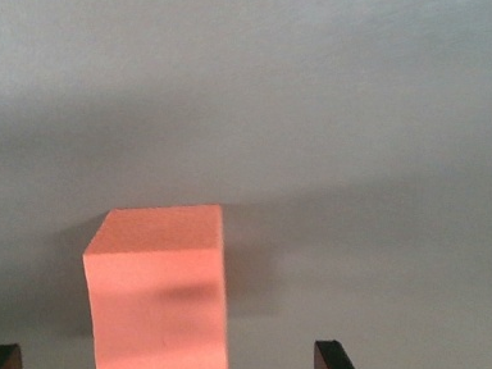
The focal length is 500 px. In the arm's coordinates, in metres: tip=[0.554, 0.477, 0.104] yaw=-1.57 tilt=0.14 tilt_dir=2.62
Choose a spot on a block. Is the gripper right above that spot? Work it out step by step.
Block: pixel (158, 294)
Where the gripper would land: (179, 300)
Offset right in the image ≈ -0.008 m
Offset up in the image ≈ 0.003 m
Image right, in the arm's axes = (cos(yaw), sin(yaw)) = (cos(-1.57), sin(-1.57)) = (0.001, -1.000)
Image up, in the arm's axes = (-sin(yaw), cos(yaw)) = (1.000, 0.001)
Move = offset right × image right + offset up × image up = -0.008 × (0.001, -1.000) + 0.003 × (1.000, 0.001) = (0.003, 0.008) m
Goal = tip + move = (0.554, 0.477) + (0.003, 0.008) = (0.557, 0.485) m
Length of the move = √(0.003² + 0.008²) = 0.009 m
Lined up (within 0.02 m)? 0.009 < 0.02, so yes
